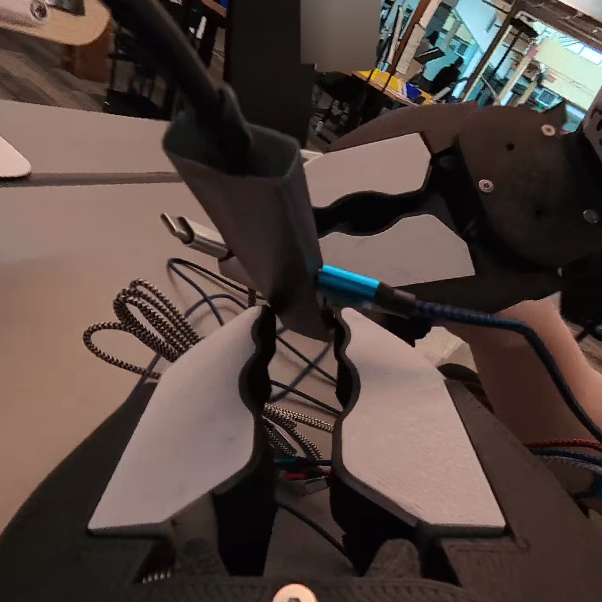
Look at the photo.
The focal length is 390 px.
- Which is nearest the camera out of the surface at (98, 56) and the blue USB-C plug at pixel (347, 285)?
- The blue USB-C plug at pixel (347, 285), I think.
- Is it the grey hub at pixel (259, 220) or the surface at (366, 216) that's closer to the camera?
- Going with the grey hub at pixel (259, 220).
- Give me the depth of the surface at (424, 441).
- 7.5 centimeters or so.
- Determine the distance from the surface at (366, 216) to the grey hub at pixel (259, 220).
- My estimate is 9.5 centimeters.
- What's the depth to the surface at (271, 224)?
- Roughly 7.5 centimeters from the viewpoint.
